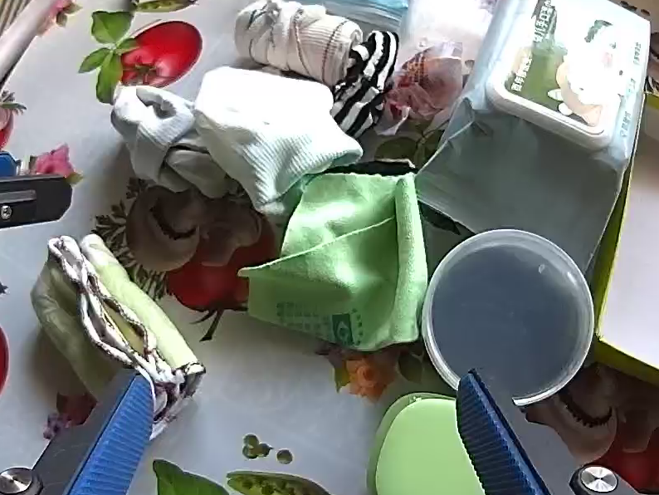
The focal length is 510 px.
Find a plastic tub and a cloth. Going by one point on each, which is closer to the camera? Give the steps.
Plastic tub: at (507, 308), depth ≈ 18.8 cm
Cloth: at (345, 278), depth ≈ 23.7 cm
Comparison: 18.8 < 23.7
Closer to the camera: plastic tub
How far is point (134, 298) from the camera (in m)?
0.25
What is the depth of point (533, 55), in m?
0.22
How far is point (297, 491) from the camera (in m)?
0.23
